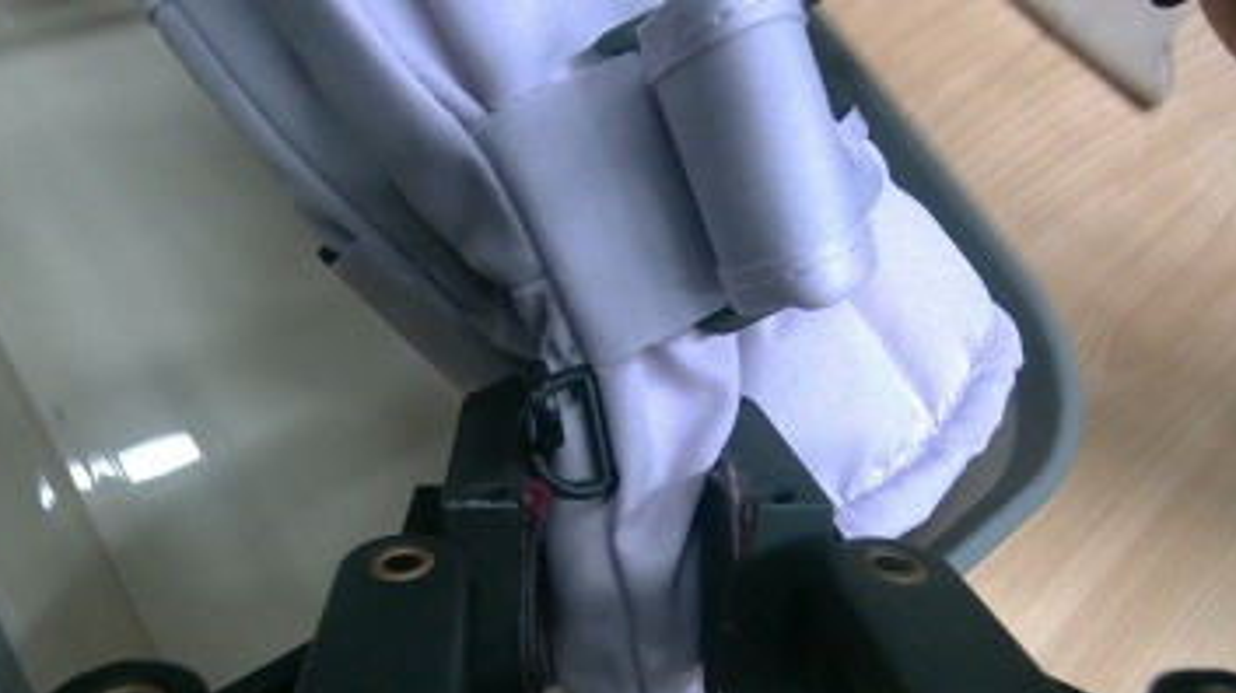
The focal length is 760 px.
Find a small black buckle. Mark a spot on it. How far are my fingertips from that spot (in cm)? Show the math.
Where the fingertips would meet: pixel (597, 471), depth ≈ 11.4 cm
Small black buckle: pixel (575, 383), depth ≈ 8.5 cm
Forward = object depth − fingertip depth = 8.5 − 11.4 = -2.9 cm
Right of the fingertips ≈ -0.5 cm
Down from the fingertips ≈ -1.2 cm
Distance = √(forward² + right² + down²) = √((-2.9)² + (-0.5)² + (-1.2)²) = 3.2 cm
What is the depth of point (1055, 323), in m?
0.156
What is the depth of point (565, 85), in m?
0.079
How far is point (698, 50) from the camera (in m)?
0.071
